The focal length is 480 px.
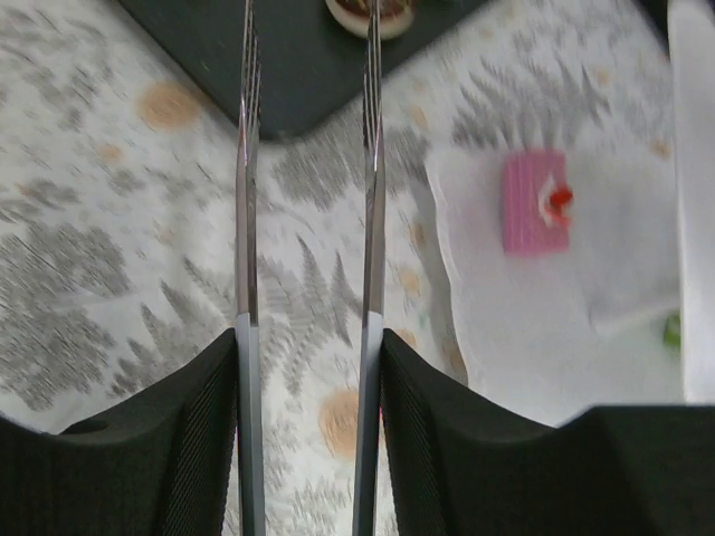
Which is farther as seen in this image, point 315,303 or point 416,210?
point 416,210

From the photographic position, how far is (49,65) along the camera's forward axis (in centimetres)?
30.2

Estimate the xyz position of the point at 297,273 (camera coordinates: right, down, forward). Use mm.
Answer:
(-38, 3, 301)

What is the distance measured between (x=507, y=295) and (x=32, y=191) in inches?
12.01

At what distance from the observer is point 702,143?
0.212 meters

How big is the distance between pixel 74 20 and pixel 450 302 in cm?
32.2

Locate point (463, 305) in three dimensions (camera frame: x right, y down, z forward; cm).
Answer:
(6.5, 2.4, 30.7)

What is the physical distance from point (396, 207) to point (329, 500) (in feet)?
0.623

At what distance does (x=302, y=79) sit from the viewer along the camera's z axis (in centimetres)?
34.7

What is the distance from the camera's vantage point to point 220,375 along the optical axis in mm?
102

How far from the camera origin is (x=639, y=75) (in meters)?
0.441

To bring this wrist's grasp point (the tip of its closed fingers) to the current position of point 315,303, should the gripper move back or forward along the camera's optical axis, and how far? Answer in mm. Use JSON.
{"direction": "forward", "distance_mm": 149}

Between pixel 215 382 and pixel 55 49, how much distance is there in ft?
1.053

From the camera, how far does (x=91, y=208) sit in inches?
11.00

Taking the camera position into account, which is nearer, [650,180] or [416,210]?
[416,210]

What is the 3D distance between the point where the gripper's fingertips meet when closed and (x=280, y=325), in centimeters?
14.3

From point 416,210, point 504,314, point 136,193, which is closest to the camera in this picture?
point 136,193

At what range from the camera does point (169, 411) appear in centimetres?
7.9

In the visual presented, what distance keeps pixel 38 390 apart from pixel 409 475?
0.239 meters

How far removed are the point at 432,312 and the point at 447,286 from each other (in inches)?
0.85

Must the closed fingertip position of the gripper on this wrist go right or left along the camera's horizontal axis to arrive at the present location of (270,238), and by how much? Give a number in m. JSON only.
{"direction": "left", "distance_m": 0.041}

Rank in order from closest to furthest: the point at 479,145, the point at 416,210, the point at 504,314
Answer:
the point at 504,314 < the point at 416,210 < the point at 479,145

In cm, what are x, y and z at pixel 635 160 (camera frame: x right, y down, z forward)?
(22.2, -8.6, 40.2)

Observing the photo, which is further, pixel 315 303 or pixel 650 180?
pixel 650 180

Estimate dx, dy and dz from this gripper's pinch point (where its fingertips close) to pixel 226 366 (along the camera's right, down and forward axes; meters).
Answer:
(-0.016, 0.002, -0.040)

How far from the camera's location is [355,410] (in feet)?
0.929

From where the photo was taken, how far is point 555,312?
1.097 feet
